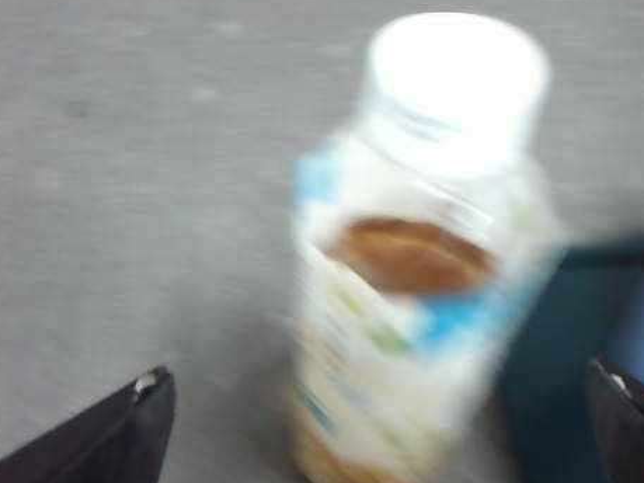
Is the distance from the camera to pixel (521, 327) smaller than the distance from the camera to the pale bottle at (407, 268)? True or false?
false

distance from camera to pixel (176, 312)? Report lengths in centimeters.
33.9 centimeters

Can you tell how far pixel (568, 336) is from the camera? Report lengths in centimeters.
32.5 centimeters

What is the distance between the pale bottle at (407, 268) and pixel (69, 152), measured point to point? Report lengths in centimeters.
31.9 centimeters

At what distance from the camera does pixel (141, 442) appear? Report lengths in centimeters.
11.1 centimeters

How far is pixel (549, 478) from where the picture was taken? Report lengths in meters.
0.282 meters

